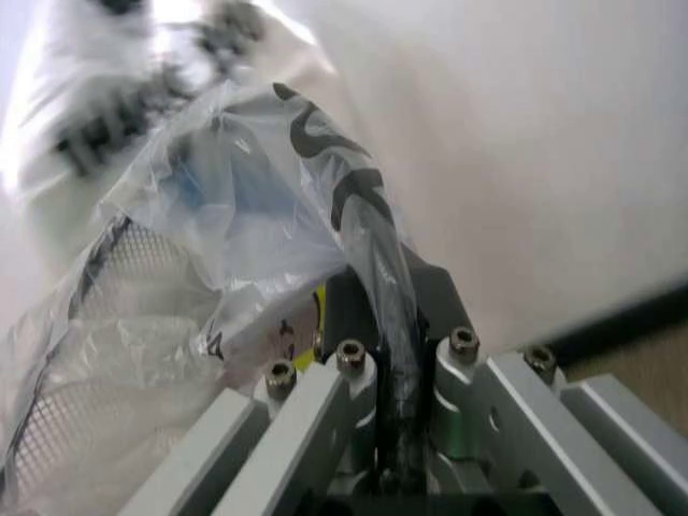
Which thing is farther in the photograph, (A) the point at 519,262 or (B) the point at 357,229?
(A) the point at 519,262

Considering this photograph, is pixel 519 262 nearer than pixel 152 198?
No

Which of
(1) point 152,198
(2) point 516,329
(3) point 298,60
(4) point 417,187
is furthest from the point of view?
(2) point 516,329

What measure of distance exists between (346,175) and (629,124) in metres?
0.417

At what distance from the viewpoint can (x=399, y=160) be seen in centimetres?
39.0

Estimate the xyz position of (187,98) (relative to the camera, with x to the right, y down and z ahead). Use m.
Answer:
(-0.149, -0.119, 0.341)

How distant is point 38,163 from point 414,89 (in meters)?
0.369

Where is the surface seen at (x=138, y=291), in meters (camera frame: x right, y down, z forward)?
(-0.107, 0.013, 0.184)

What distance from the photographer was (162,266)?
18.2 centimetres

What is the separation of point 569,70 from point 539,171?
81 mm

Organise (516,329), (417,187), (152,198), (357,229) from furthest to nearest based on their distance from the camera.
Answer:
(516,329)
(417,187)
(152,198)
(357,229)

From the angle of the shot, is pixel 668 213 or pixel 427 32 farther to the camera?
pixel 668 213

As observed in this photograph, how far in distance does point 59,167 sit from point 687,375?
2.332 ft

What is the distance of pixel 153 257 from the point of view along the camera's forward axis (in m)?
0.182

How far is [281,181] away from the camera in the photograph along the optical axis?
144mm

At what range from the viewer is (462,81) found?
36.4 cm

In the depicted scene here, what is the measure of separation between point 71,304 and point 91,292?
0.010 metres

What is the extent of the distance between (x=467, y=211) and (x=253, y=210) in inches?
12.39

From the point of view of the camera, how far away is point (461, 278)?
439 millimetres

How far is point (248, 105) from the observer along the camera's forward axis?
0.474ft

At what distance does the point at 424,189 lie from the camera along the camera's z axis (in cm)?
40.1

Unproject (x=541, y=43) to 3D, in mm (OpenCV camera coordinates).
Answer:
(205, -165, 353)

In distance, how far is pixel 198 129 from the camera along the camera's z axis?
0.153 m
